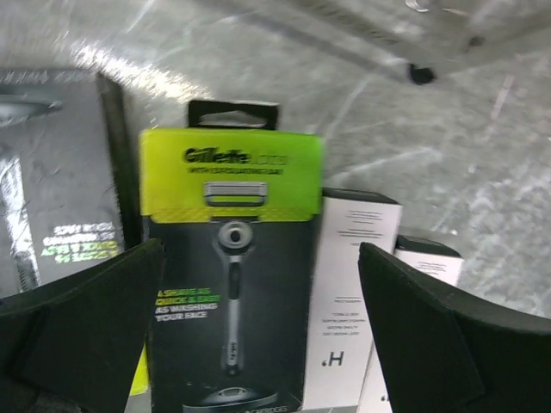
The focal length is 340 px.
The approach-axis offset between the TCP and the box seen at (x=358, y=217) is 5.9 centimetres.
The side of the gripper that the box seen at (x=358, y=217) is on is the right.
